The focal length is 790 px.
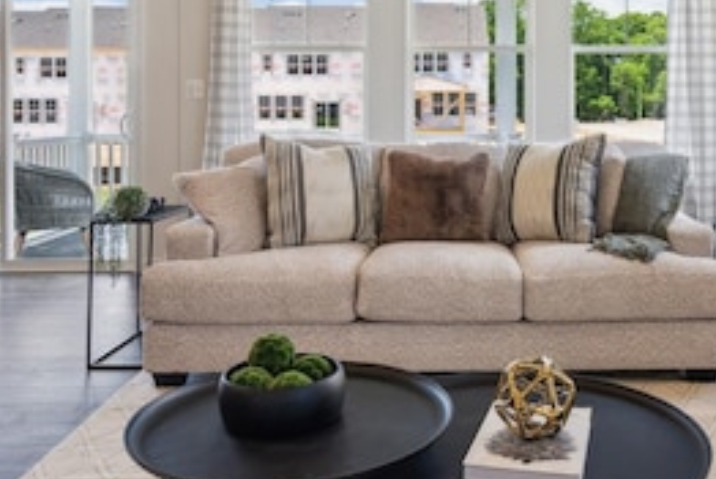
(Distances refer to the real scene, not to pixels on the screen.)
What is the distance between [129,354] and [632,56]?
11.3 feet

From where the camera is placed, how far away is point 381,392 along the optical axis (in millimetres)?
2122

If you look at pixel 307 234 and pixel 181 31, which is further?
pixel 181 31

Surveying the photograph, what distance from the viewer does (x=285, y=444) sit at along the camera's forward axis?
1851 mm

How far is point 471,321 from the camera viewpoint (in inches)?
121

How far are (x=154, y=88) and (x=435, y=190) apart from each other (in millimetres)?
2484

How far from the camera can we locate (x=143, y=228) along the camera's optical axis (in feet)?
17.4

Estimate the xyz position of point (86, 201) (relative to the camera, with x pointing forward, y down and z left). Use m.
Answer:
(5.60, -0.30, 1.74)

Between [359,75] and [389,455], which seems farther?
[359,75]

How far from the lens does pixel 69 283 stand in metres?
5.29

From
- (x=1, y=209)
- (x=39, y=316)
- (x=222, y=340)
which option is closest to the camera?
(x=222, y=340)

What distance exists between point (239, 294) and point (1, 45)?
10.9 ft

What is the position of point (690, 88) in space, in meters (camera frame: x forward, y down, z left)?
(4.68, -0.95, -2.12)

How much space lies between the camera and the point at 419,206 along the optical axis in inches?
140

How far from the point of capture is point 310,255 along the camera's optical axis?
332 cm

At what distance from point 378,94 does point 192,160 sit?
1.26 meters

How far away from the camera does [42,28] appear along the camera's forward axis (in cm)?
545

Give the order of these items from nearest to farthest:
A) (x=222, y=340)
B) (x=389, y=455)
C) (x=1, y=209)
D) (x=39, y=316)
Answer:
(x=389, y=455) → (x=222, y=340) → (x=39, y=316) → (x=1, y=209)

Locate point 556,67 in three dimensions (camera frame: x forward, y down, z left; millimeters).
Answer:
(4953, -1134, -1306)

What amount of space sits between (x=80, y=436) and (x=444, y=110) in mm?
3038

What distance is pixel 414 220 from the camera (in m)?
3.55

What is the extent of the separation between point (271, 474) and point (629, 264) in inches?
71.5

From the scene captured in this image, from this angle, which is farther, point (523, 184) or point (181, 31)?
point (181, 31)
